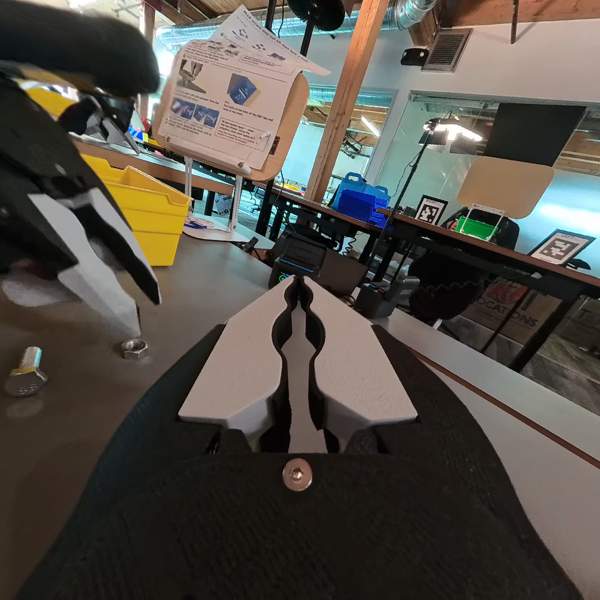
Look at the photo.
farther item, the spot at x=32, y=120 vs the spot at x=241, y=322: the spot at x=32, y=120
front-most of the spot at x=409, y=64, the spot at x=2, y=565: the spot at x=2, y=565
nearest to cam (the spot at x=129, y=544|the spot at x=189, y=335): the spot at x=129, y=544
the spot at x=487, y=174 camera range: 1.27 meters
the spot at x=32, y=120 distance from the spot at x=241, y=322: 0.19 meters
